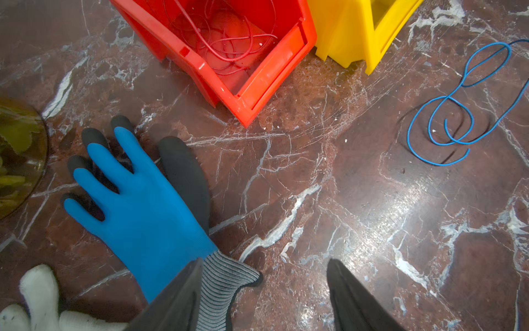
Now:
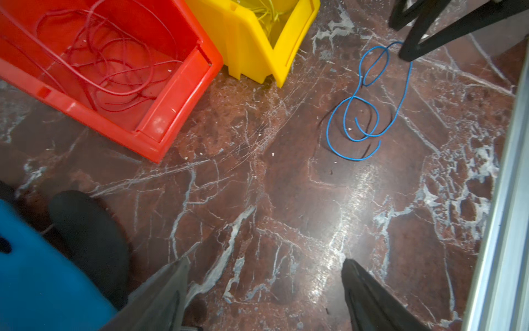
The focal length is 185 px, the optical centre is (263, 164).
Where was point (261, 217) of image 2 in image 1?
[325, 197]
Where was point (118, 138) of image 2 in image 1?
[225, 99]
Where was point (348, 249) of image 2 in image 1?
[406, 249]
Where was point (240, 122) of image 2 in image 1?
[318, 104]
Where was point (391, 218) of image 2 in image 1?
[462, 233]
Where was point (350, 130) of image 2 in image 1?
[434, 132]
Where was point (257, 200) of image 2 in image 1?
[323, 181]
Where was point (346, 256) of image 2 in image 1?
[403, 255]
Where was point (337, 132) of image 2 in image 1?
[418, 131]
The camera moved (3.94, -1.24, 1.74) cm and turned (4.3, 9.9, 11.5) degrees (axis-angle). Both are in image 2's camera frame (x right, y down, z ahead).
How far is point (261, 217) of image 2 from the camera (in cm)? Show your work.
Match in image 1: (325, 197)
Lens distortion: small
Corrected for the turn = (325, 197) rotated by (-4.3, -9.9, -11.5) degrees = (298, 200)
Disparity in x = 298 - 261 = 37 px
Pixels from centre = 298 - 263 = 35 px
Depth = (focal length · move right - pixels from centre · move ahead) / disparity = (185 · 3.94 - 35 · 1.74) / 37 = (728.9 - 60.9) / 37 = 668 / 37 = 18.1 cm
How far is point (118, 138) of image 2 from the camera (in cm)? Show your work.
Match in image 1: (225, 99)
Lens distortion: small
Corrected for the turn = (225, 99) rotated by (-4.3, -9.9, -11.5) degrees = (180, 123)
Disparity in x = 180 - 118 = 62 px
Pixels from centre = 180 - 263 = -83 px
Depth = (focal length · move right - pixels from centre · move ahead) / disparity = (185 · 3.94 - (-83) · 1.74) / 62 = (728.9 - (-144.42)) / 62 = 873.32 / 62 = 14.1 cm
